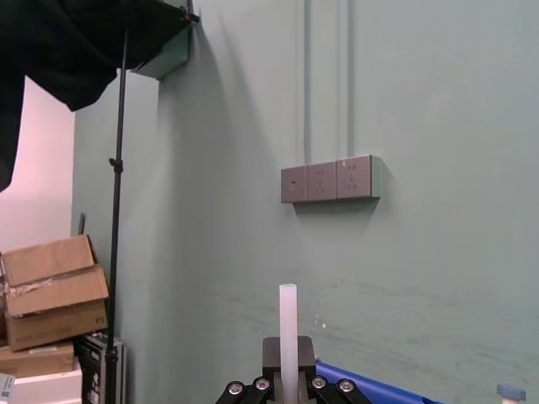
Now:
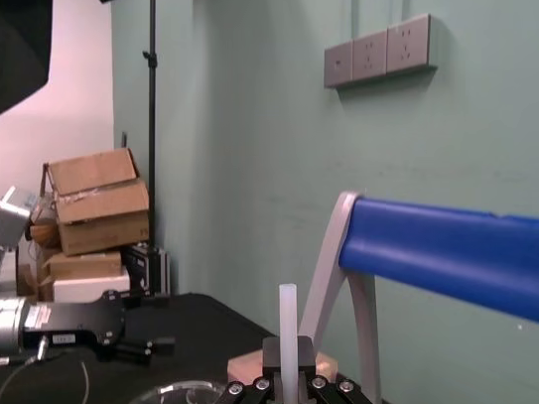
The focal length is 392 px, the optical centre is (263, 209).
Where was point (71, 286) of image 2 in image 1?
[16, 385]
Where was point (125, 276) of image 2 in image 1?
[77, 371]
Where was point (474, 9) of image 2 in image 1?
[407, 153]
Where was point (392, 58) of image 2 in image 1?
[341, 186]
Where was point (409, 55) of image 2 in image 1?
[355, 186]
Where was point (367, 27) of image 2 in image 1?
[318, 156]
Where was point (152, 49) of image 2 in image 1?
[118, 156]
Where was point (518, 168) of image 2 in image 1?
[453, 294]
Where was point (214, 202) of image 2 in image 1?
[175, 296]
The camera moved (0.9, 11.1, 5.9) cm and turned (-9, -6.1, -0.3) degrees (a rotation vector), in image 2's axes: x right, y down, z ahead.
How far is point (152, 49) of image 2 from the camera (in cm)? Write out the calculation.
In image 1: (118, 156)
Lens distortion: small
With the camera's turn undone = (118, 156) rotated by (9, 6.1, 0.3) degrees = (160, 94)
Parallax in y = 94 - 49 = 45 px
Pixels from centre = 94 - 209 = -115 px
Depth = (focal length * move down - pixels from centre * move ahead) / parallax = (392 * 11.1 - (-115) * 5.9) / 45 = (4351.2 - (-678.5)) / 45 = 5029.7 / 45 = 111.8 cm
